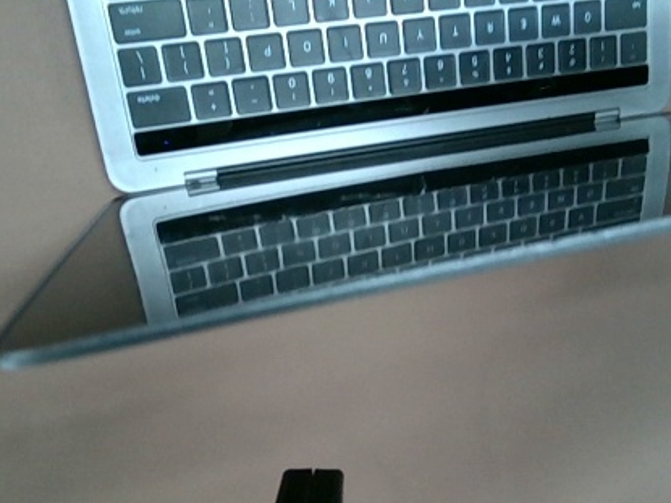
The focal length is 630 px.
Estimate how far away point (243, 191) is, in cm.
28.9
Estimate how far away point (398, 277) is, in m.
0.182
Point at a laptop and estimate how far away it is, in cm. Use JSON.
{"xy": [312, 31], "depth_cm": 29.3}
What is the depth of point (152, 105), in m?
0.283
